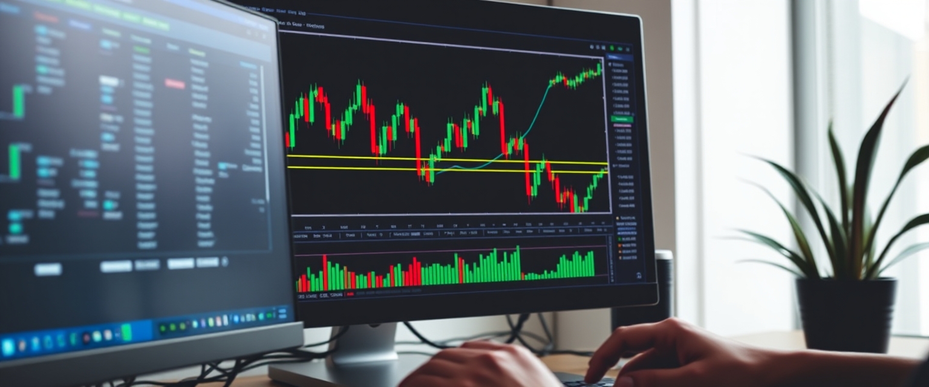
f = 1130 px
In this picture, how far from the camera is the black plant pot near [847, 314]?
1.54 m

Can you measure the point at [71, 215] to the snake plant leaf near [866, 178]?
1.10 m

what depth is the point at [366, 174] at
1.26 m

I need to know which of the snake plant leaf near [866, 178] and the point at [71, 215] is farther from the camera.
the snake plant leaf near [866, 178]

